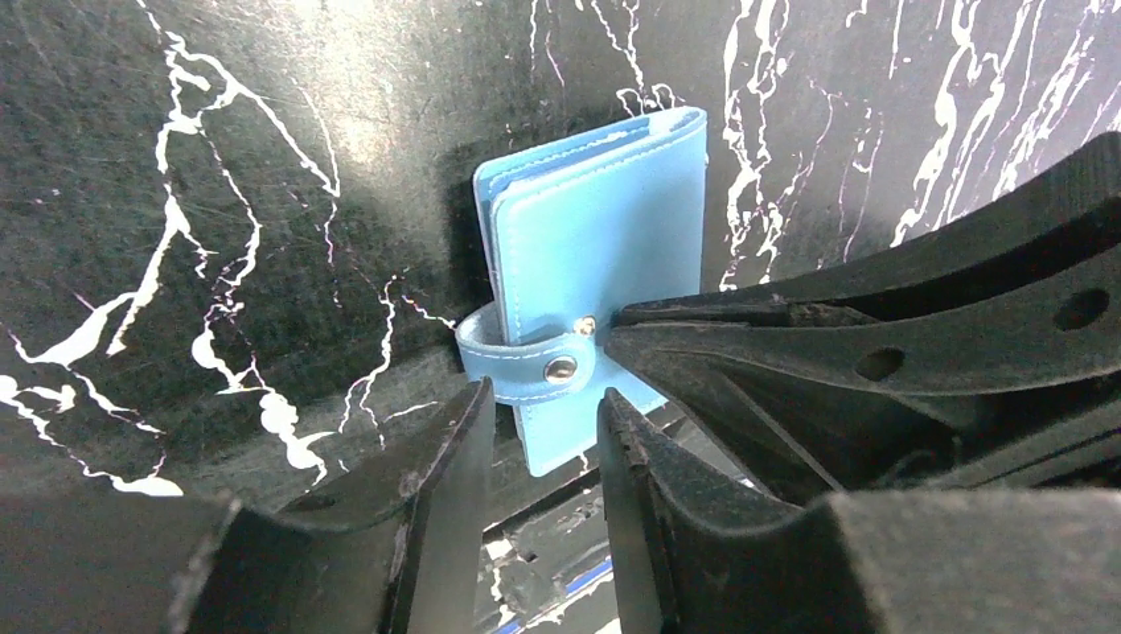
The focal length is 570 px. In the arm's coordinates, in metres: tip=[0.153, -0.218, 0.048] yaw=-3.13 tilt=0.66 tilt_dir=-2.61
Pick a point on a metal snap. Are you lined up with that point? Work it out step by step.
Metal snap: at (562, 366)
Where the gripper would land if lowered straight down: (519, 369)
Offset right in the image ≈ 0.011 m
Offset up in the image ≈ 0.000 m
Image right, in the arm's axes = (cos(yaw), sin(yaw)) = (cos(-3.13), sin(-3.13)) = (-1.000, -0.012)
Image up, in the arm's axes = (-sin(yaw), cos(yaw)) = (0.012, -1.000)
Move = offset right × image right + offset up × image up = 0.011 × (-1.000, -0.012) + 0.000 × (0.012, -1.000) = (-0.011, 0.000) m
Target = tip + move = (0.153, -0.218) + (-0.011, 0.000) = (0.142, -0.218) m
Length of the move = √((-0.011)² + 0.000²) = 0.011 m
Lined up (within 0.02 m)? 0.011 < 0.02, so yes
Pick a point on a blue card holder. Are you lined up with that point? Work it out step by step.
Blue card holder: at (590, 201)
Where the gripper would land if lowered straight down: (519, 369)
Offset right in the image ≈ 0.025 m
Offset up in the image ≈ 0.043 m
Image right, in the arm's axes = (cos(yaw), sin(yaw)) = (cos(-3.13), sin(-3.13)) = (-1.000, -0.012)
Image up, in the arm's axes = (-sin(yaw), cos(yaw)) = (0.012, -1.000)
Move = offset right × image right + offset up × image up = 0.025 × (-1.000, -0.012) + 0.043 × (0.012, -1.000) = (-0.024, -0.043) m
Target = tip + move = (0.153, -0.218) + (-0.024, -0.043) = (0.129, -0.261) m
Length of the move = √((-0.024)² + (-0.043)²) = 0.049 m
Lined up (within 0.02 m)? 0.049 ≥ 0.02, so no
